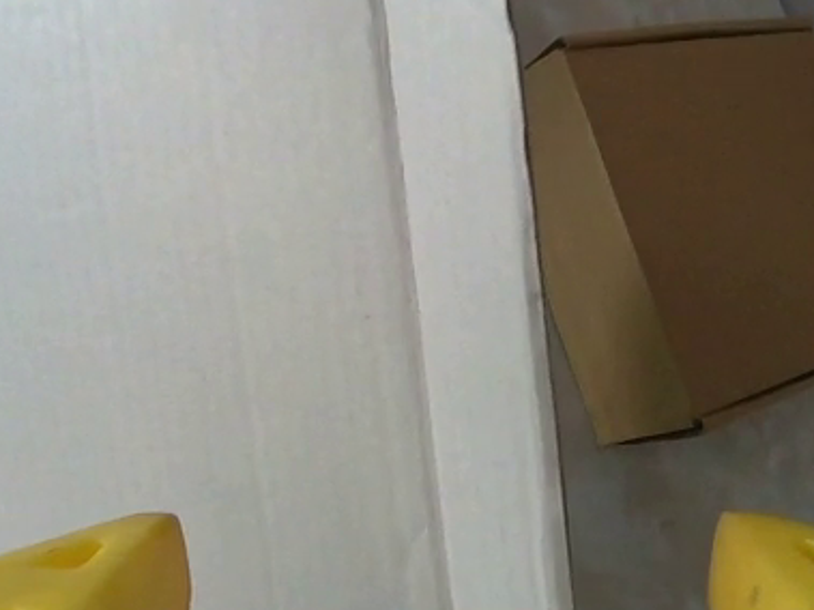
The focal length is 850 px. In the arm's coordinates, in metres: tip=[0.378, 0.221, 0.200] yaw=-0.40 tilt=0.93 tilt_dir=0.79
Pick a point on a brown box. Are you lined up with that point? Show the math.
Brown box: pixel (731, 263)
Going straight down, the gripper lands at: (285, 568)
Offset right in the image: about 0.187 m
Offset up in the image: about 0.110 m
Image right, in the arm's axes = (cos(yaw), sin(yaw)) = (cos(-0.40), sin(-0.40)) = (0.921, -0.389)
Image up, in the arm's axes = (-sin(yaw), cos(yaw)) = (0.389, 0.921)
Move = offset right * image right + offset up * image up = 0.187 * (0.921, -0.389) + 0.110 * (0.389, 0.921) = (0.215, 0.029) m
Target = tip + move = (0.378, 0.221) + (0.215, 0.029) = (0.593, 0.250) m
Distance to move = sqrt(0.215^2 + 0.029^2) = 0.217 m
Lined up (within 0.02 m)? 0.217 >= 0.02, so no
